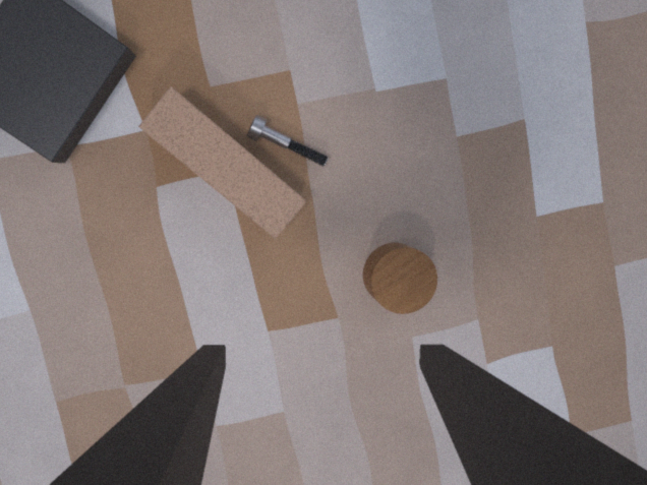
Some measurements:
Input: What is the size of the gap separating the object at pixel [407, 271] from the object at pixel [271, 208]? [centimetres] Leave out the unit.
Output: 6
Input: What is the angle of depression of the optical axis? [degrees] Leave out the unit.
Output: 78
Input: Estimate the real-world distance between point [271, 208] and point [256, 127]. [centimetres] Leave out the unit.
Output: 5
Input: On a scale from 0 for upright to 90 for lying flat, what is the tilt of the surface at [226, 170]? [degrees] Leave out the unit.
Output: 90
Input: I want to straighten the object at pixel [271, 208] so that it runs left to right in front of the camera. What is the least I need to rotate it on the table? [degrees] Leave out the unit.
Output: 41
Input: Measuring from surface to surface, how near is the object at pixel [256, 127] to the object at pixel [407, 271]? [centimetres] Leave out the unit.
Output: 7
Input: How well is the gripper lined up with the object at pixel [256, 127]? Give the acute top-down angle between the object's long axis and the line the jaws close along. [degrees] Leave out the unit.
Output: 26
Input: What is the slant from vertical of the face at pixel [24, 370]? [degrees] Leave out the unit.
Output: 90
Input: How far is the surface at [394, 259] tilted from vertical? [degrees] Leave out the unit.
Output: 90
